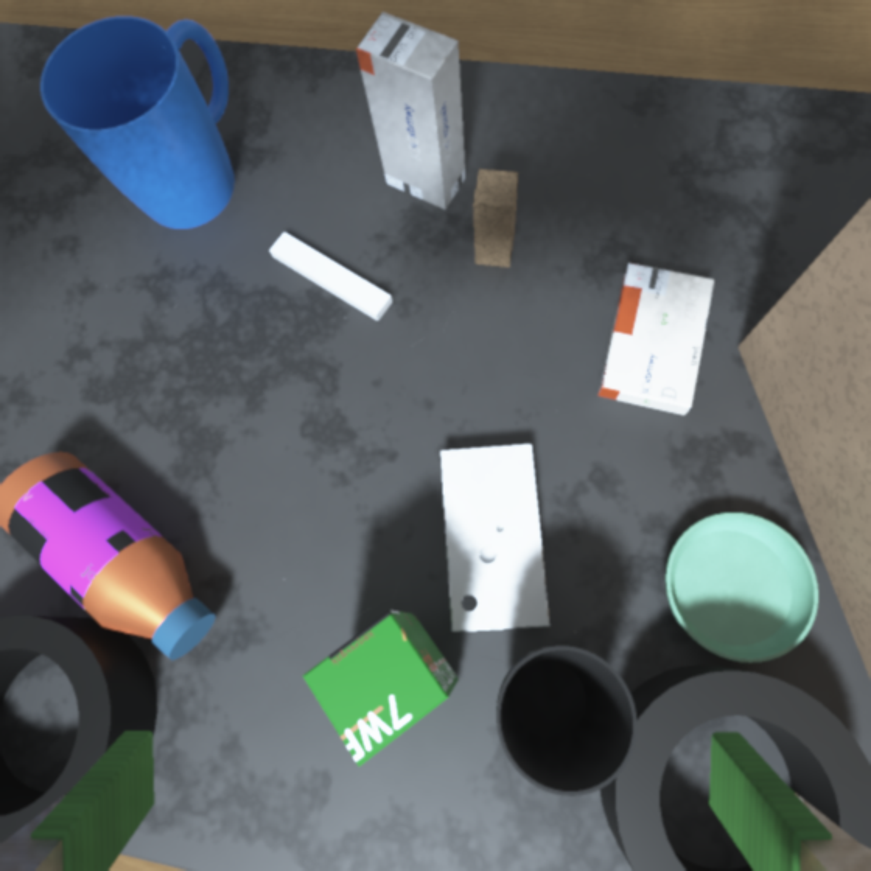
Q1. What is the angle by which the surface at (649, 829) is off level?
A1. ~0 deg.

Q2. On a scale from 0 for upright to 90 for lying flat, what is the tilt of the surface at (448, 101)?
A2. ~0 deg.

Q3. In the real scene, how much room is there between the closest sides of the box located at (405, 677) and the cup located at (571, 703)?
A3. ~20 mm.

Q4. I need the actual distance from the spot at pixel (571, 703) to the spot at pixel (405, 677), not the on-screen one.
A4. ~121 mm.

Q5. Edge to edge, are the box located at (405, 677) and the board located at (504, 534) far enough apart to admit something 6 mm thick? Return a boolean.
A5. True

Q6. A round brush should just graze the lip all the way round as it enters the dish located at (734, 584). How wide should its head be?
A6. ~72 mm.

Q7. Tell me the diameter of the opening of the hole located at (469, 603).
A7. ~9 mm.

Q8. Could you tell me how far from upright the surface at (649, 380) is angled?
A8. ~90 deg.

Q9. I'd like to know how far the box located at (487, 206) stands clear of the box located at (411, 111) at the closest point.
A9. ~29 mm.

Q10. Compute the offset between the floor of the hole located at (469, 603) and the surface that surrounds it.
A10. ~12 mm.

